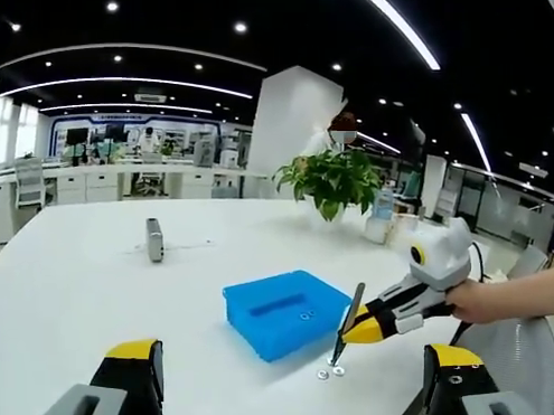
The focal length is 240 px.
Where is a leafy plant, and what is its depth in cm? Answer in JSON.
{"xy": [339, 180], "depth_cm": 78.1}
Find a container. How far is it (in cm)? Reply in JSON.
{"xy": [284, 312], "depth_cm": 37.4}
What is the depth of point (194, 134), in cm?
524.5
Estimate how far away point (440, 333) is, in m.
0.354
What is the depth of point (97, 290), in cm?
29.6
